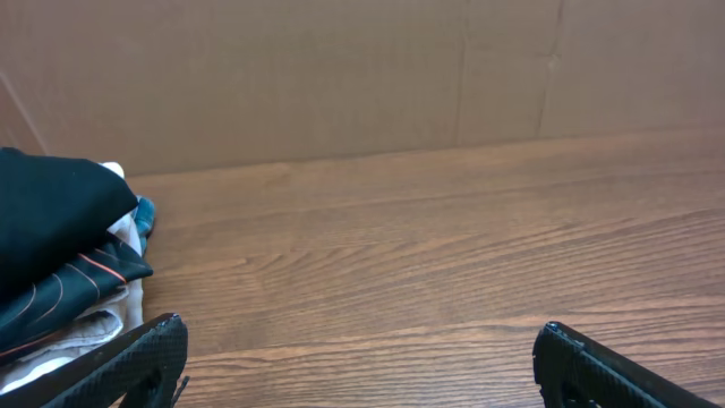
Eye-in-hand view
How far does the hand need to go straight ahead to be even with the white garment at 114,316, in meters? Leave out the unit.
0.132

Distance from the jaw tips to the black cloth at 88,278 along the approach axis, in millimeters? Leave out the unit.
129

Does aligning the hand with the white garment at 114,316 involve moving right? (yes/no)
no

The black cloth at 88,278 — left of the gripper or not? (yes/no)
yes

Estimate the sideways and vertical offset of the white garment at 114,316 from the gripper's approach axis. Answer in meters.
0.181 to the left and 0.118 down

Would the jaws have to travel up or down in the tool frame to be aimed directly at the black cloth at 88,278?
down

